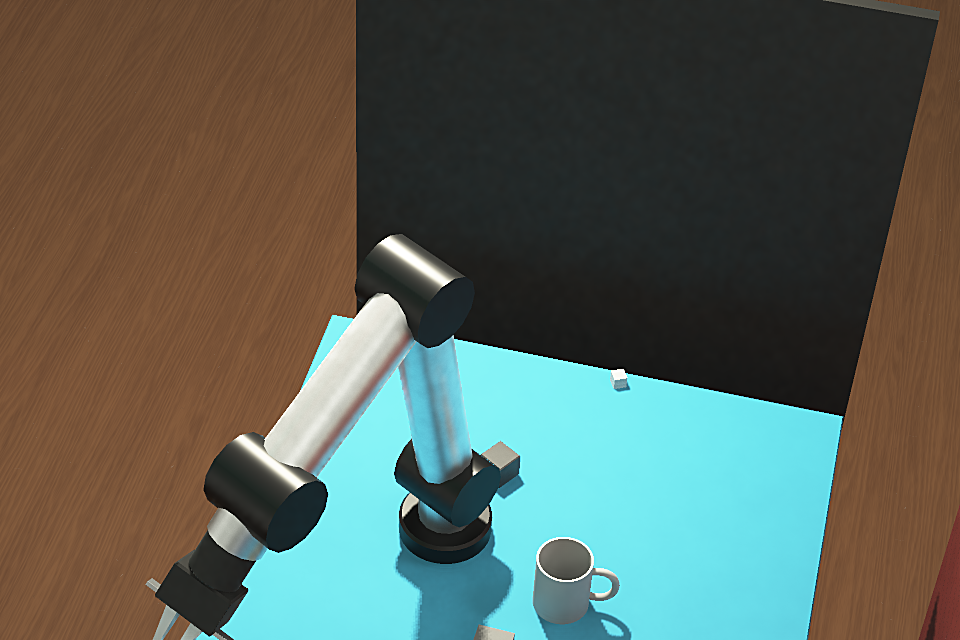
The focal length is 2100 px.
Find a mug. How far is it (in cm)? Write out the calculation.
Position in the image: (567, 580)
Opposite edges: (536, 610), (592, 556)
Size in pixels = sqrt((592 - 536)**2 + (610 - 556)**2) = 78 px
Real size ~ 10.2 cm
Distance = focal length * real size / size in pixels = 2100 * 10.2 / 78 = 274.6 cm
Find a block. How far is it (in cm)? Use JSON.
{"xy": [618, 378], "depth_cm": 302.4}
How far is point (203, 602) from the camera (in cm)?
238.1
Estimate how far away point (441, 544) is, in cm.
277.1
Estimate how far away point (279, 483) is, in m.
2.316
